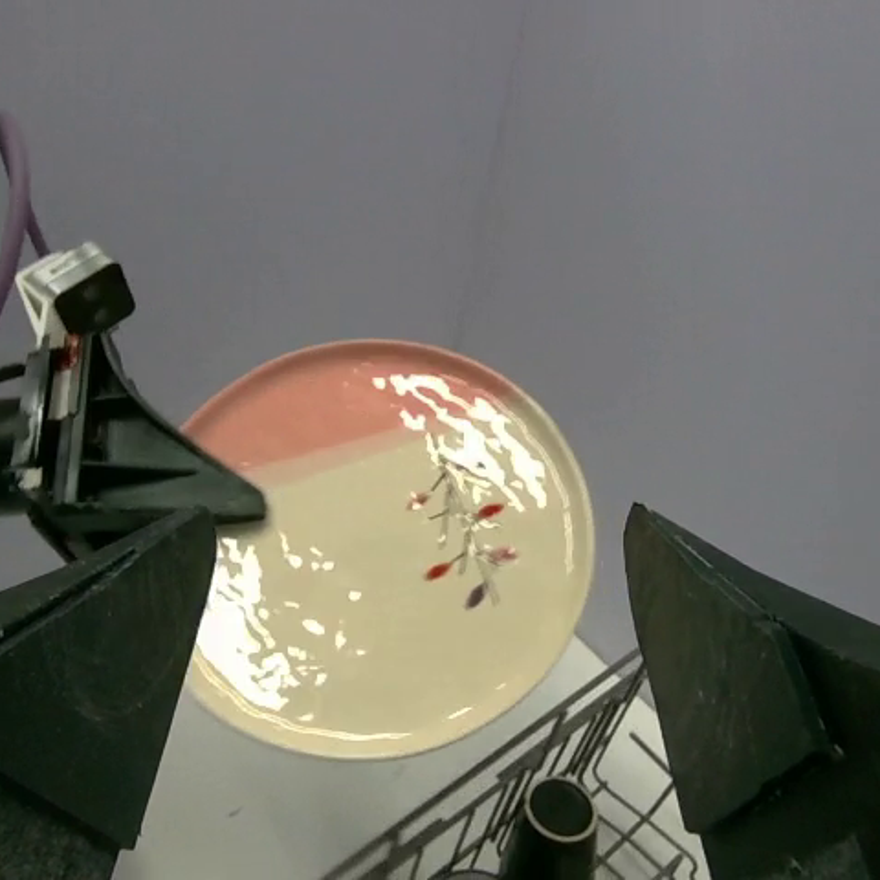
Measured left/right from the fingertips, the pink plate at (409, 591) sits 1.0cm left.
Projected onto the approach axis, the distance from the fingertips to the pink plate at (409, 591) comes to 7.2cm.
